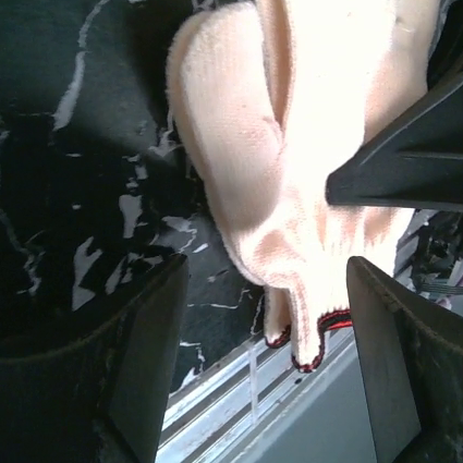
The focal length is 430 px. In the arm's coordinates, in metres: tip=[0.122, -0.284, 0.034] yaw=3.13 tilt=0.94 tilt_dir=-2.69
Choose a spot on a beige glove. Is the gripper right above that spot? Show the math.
Beige glove: pixel (282, 77)
Where the gripper would land: (235, 250)
Gap right in the picture ≈ 0.022 m
Gap up in the picture ≈ 0.059 m
Picture right, in the arm's axes = (cos(yaw), sin(yaw)) = (cos(3.13), sin(3.13)) = (-1.000, 0.012)
Picture up, in the arm's axes = (-sin(yaw), cos(yaw)) = (-0.012, -1.000)
Move = gap right × picture right + gap up × picture up = 0.022 × (-1.000, 0.012) + 0.059 × (-0.012, -1.000) = (-0.023, -0.059) m
Target = tip + move = (0.122, -0.284) + (-0.023, -0.059) = (0.099, -0.343) m
Length of the move = √((-0.023)² + (-0.059)²) = 0.063 m
Lined up (within 0.02 m)? 0.063 ≥ 0.02, so no
